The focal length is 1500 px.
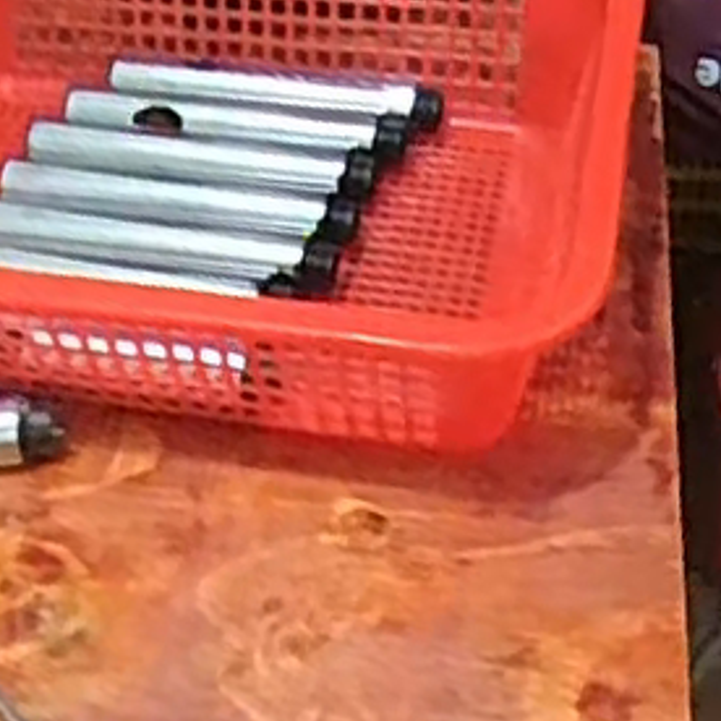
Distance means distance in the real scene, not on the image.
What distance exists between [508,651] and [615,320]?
155 mm

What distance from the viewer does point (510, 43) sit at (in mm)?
648

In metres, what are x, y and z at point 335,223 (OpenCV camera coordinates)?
(-0.010, -0.055, 0.596)

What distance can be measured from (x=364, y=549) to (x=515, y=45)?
248mm

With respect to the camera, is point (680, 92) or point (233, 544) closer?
point (233, 544)

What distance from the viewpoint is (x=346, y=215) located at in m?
0.60

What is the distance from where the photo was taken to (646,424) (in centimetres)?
55.5

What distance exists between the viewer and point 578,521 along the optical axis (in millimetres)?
522

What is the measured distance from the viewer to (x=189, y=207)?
0.61 meters

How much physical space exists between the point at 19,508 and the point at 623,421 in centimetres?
22.1

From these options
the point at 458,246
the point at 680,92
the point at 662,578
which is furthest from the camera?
the point at 680,92

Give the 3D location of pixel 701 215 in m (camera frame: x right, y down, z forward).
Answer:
(0.305, -0.130, 1.350)

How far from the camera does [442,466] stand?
535 millimetres

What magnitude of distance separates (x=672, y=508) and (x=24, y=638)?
22.5 cm

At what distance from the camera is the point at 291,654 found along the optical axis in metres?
0.50

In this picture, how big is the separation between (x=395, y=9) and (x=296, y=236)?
12.6 cm

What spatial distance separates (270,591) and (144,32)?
0.29 m

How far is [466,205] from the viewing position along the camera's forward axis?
0.63 m

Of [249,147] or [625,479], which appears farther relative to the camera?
[249,147]

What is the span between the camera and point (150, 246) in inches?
23.17

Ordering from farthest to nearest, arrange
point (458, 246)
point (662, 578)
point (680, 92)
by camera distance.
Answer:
point (680, 92), point (458, 246), point (662, 578)

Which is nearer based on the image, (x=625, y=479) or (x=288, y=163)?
(x=625, y=479)

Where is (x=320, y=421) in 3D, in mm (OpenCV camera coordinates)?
(-15, 22, 542)
